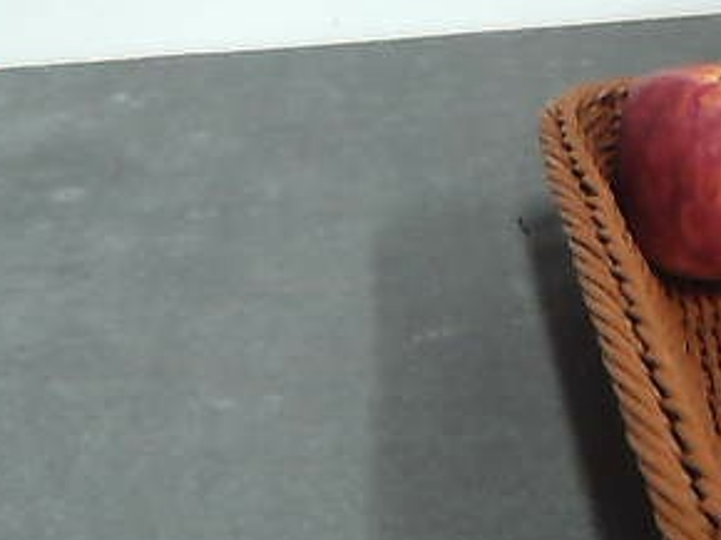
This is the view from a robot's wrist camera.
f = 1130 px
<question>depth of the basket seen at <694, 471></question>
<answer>9.3 in</answer>
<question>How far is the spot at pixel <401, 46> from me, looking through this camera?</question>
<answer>28.6 in</answer>
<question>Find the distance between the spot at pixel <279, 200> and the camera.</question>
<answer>20.6 in</answer>
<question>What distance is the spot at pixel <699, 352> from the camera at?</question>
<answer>14.5 in</answer>
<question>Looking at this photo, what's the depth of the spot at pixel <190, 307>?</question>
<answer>17.1 in</answer>
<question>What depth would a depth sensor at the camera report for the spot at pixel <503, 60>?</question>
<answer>27.0 in</answer>
